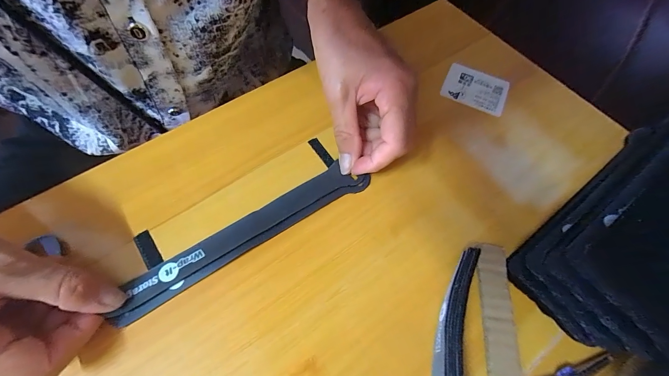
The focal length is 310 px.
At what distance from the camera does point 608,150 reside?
26.5 cm

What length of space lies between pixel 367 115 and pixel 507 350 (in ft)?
0.635

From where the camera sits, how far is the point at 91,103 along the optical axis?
0.243 m

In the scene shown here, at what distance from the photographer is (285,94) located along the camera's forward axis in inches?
11.26

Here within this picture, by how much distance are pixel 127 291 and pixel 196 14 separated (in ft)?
0.636

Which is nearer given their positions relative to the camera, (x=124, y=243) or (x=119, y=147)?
(x=124, y=243)

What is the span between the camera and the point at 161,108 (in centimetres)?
26.0

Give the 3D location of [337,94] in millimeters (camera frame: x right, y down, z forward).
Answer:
(2, -67, 220)

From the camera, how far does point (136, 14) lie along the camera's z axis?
198 millimetres

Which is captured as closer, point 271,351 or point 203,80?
point 271,351

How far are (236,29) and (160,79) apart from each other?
0.233ft

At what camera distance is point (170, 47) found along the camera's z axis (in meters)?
0.226

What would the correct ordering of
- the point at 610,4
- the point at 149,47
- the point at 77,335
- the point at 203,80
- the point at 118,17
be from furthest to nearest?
the point at 610,4 → the point at 203,80 → the point at 149,47 → the point at 118,17 → the point at 77,335

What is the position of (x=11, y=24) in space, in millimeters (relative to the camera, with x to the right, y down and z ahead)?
(-191, -97, 182)

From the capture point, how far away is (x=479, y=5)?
441 mm

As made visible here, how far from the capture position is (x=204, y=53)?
0.240m

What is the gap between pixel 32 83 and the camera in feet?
0.696

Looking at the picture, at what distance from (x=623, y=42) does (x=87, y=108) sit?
54.2 cm

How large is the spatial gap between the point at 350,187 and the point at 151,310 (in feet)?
0.523

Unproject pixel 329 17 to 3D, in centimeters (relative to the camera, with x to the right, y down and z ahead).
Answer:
(-0.4, -11.8, 21.1)

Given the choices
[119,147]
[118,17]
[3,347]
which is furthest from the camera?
[119,147]

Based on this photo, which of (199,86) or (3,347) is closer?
(3,347)
